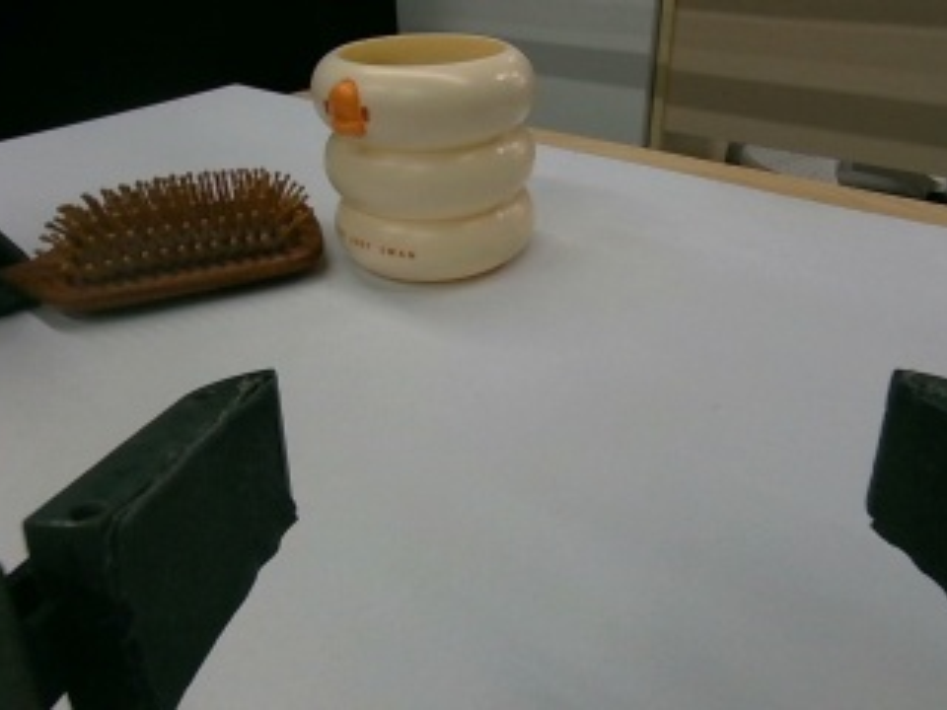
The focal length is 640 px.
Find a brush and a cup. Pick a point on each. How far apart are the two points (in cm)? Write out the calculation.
Brush: pixel (179, 235), depth ≈ 30.8 cm
Cup: pixel (421, 96), depth ≈ 26.5 cm
Difference across the image ≈ 13.3 cm
Depth difference = 30.8 - 26.5 = 4.3 cm
Straight-line distance = √(difference across the image² + depth difference²) = √(13.3² + 4.3²) = 14.0 cm
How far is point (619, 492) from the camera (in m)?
0.211
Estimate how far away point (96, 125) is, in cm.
54.9
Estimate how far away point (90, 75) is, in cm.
125.7
